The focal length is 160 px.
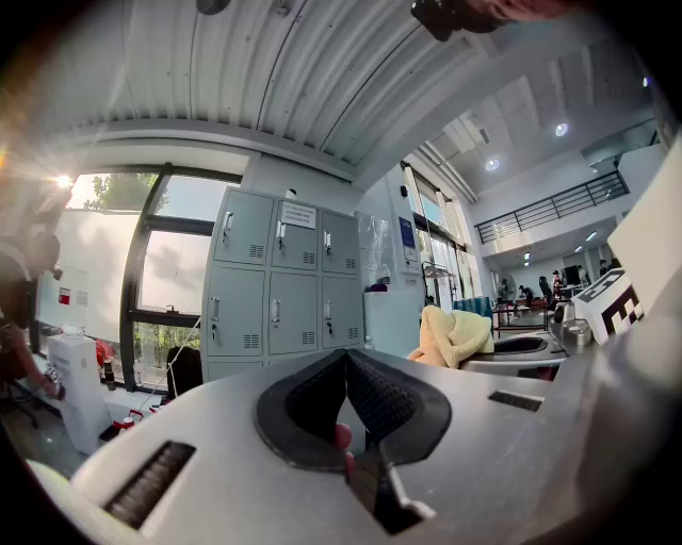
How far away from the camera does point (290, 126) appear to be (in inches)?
46.39

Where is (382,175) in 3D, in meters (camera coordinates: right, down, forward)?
(0.436, -1.071, 1.588)

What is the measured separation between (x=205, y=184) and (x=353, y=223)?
4.899 ft

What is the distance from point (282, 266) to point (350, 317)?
0.488m

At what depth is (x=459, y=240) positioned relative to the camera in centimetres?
409.8

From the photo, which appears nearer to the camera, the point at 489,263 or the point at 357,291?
the point at 357,291

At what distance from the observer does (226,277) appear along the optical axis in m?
0.647

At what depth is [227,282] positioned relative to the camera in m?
0.645

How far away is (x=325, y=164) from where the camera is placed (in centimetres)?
148.7

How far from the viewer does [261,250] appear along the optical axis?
755 mm

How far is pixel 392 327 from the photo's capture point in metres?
1.025

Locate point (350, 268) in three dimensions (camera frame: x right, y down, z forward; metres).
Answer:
(0.049, -0.021, 1.018)

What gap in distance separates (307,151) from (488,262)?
6.279 metres

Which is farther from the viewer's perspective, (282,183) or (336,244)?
(282,183)

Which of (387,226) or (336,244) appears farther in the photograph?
(387,226)

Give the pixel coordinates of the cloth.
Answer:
[453, 334]

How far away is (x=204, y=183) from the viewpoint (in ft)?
3.799

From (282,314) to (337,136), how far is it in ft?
5.633
